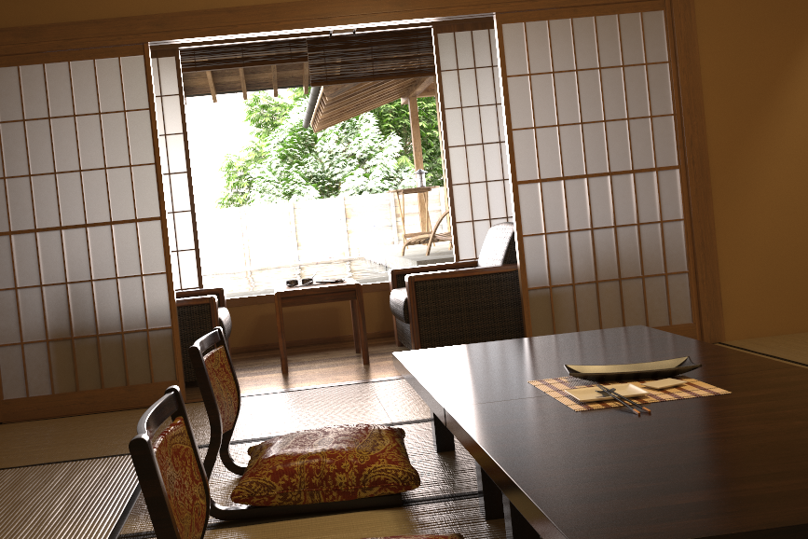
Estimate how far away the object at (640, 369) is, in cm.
232.8
